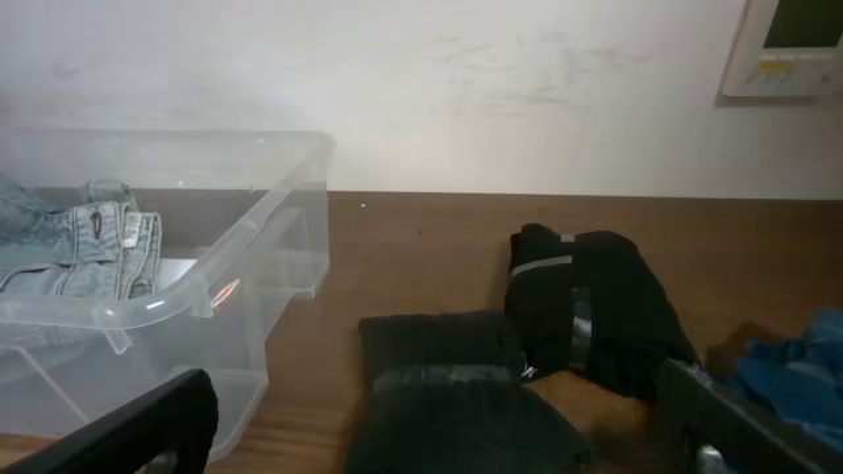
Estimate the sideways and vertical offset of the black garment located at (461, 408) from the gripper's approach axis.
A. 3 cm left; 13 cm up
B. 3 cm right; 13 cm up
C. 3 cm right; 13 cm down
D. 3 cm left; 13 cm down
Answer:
C.
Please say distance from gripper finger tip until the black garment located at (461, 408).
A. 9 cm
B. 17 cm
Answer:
B.
